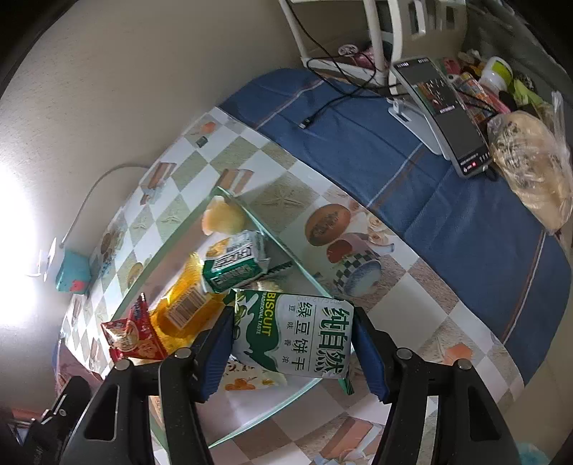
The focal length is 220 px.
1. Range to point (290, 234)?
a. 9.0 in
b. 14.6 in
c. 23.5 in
a.
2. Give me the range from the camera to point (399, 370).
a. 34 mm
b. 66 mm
b.
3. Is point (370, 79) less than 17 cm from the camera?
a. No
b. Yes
a.
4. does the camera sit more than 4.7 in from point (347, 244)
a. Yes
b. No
a.
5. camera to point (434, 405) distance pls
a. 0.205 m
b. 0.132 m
b.
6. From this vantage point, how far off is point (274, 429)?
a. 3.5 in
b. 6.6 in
b.
